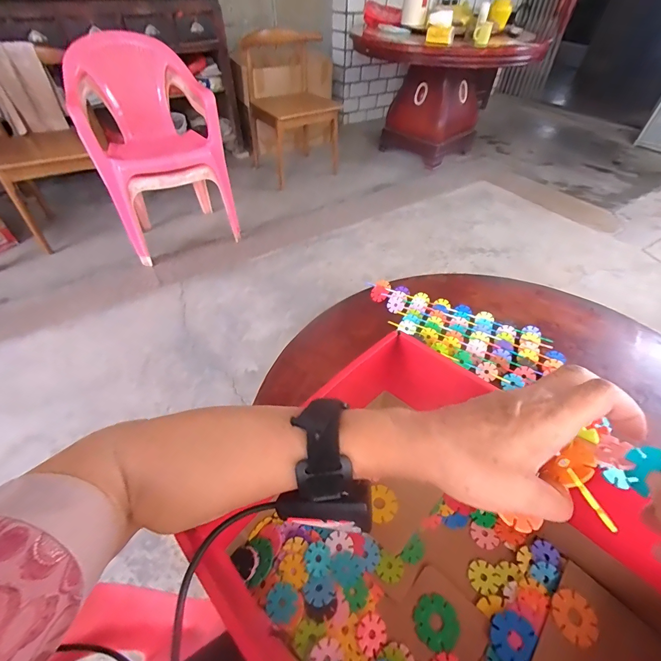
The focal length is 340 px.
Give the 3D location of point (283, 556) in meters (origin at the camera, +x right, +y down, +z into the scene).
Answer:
(-0.050, 0.241, 0.358)

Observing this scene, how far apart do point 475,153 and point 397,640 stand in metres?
2.743

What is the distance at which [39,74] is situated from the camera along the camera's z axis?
4.586ft

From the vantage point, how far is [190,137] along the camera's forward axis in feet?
5.116

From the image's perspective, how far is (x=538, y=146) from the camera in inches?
89.49

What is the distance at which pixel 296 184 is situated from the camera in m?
2.102

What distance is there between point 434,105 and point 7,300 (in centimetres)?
235.9

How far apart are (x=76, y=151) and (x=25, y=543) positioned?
64.11 inches

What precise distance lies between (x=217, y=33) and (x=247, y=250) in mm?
1173

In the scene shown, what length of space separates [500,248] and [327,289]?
89.5cm

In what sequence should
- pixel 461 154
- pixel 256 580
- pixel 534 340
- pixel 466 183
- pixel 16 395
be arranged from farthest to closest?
pixel 461 154, pixel 466 183, pixel 16 395, pixel 534 340, pixel 256 580

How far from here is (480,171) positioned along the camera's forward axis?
2.114 metres

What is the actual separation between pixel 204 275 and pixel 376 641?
54.02 inches

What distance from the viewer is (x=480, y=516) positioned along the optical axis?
403 millimetres

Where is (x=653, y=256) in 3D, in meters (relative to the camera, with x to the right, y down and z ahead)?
(1.503, -0.346, 1.561)

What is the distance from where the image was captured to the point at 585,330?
617 millimetres

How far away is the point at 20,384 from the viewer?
1106mm

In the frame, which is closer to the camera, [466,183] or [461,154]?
[466,183]

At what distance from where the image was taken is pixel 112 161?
125.2cm

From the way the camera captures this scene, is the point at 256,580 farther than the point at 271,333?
No

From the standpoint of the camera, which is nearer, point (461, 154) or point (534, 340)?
point (534, 340)

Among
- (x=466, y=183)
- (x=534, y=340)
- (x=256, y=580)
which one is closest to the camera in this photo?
(x=256, y=580)

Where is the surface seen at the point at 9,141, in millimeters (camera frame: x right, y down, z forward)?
(-1457, -859, 1520)
